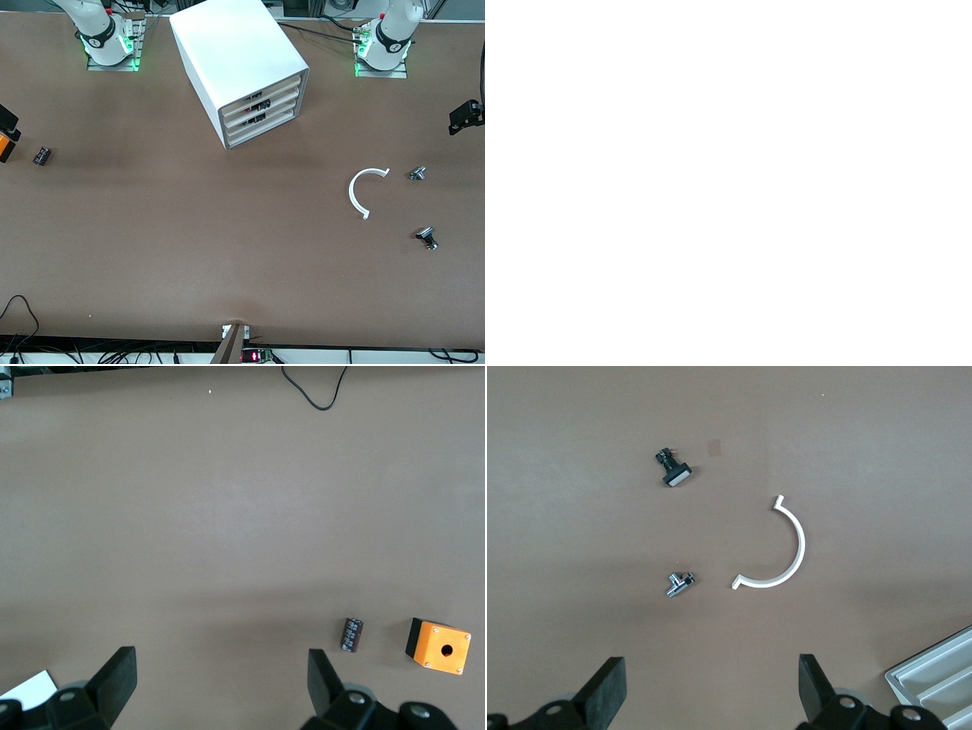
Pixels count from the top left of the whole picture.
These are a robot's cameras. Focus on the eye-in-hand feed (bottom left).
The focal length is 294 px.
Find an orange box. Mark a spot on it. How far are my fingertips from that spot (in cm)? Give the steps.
Where the fingertips would meet: at (224, 655), depth ~ 16.4 cm
Orange box: at (439, 646), depth ~ 52.2 cm
Ahead = object depth - fingertip depth = 52.2 - 16.4 = 35.8 cm
Right of the fingertips ~ 36.2 cm
Down from the fingertips ~ 11.6 cm
Straight-line distance = sqrt(ahead**2 + right**2 + down**2) = sqrt(35.8**2 + 36.2**2 + 11.6**2) = 52.2 cm
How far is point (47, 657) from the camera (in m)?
0.612
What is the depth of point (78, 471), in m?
0.597
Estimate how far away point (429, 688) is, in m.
0.590
